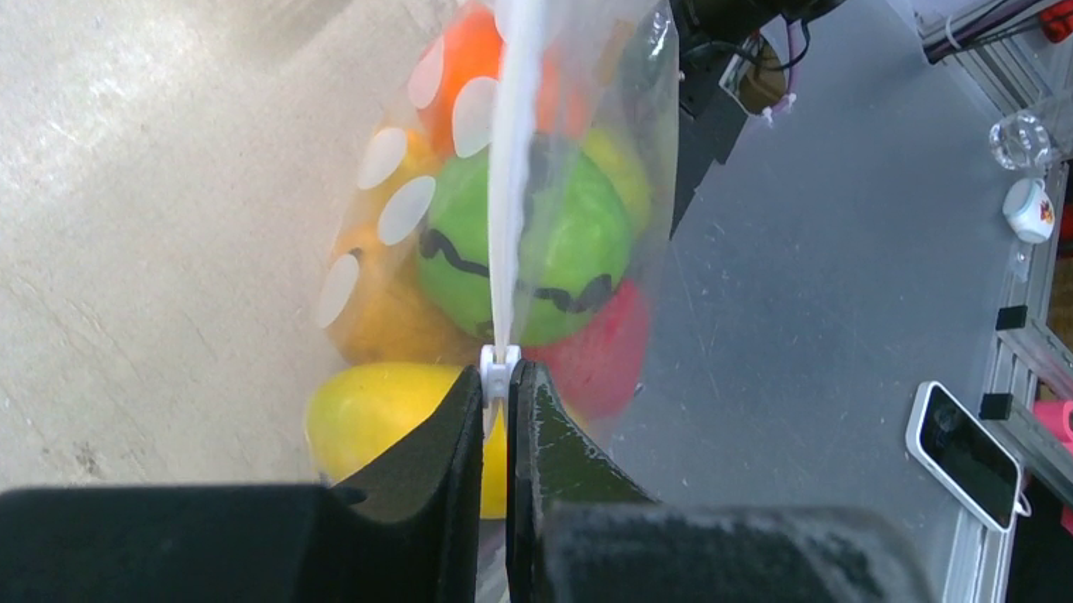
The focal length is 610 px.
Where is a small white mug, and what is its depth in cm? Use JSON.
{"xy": [1028, 211], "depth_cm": 69.6}
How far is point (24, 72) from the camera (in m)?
0.298
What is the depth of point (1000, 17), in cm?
67.2
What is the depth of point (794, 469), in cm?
47.8
